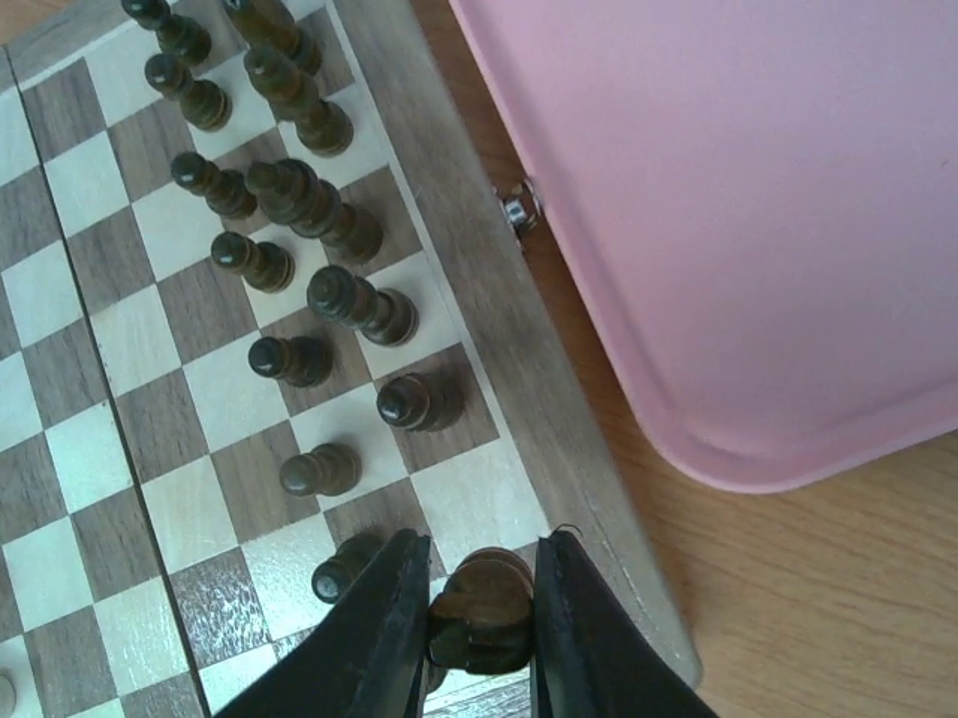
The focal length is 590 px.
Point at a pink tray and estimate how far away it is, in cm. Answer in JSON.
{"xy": [740, 160], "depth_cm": 18.3}
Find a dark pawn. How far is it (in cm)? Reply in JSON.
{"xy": [340, 298], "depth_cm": 13.4}
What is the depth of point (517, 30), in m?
0.201
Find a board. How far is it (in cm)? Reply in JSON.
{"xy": [160, 557], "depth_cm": 18.8}
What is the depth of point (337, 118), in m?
0.179
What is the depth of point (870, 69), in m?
0.178
